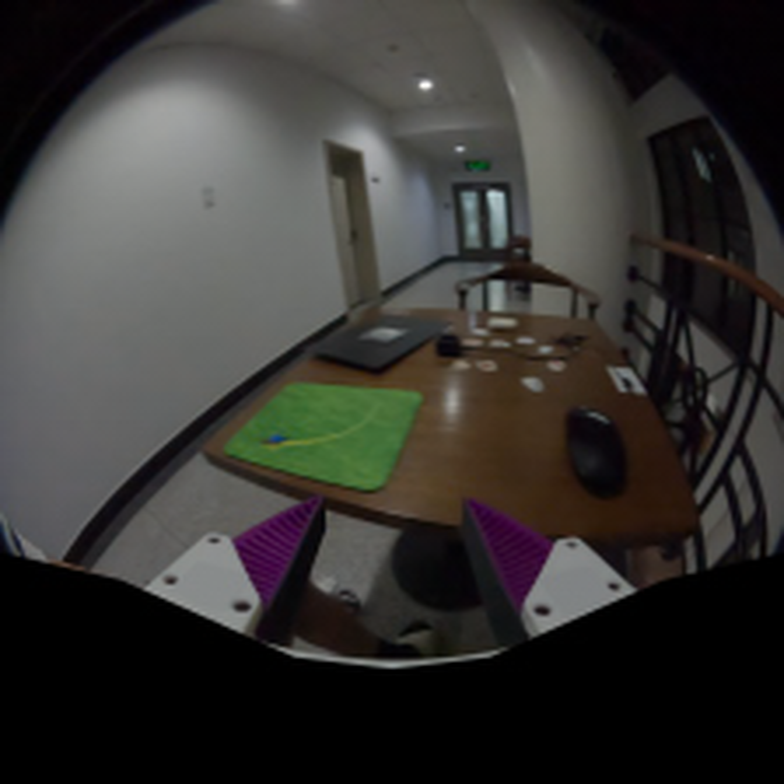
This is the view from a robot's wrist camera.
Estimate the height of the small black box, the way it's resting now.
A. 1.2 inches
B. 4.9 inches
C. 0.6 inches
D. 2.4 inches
A
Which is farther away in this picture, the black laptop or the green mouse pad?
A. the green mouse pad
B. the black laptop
B
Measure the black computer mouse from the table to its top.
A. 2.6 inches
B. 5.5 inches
A
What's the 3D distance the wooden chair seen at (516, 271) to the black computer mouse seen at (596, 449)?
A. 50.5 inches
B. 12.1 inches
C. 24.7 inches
A
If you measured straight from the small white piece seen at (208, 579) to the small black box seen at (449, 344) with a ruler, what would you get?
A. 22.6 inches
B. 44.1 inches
A
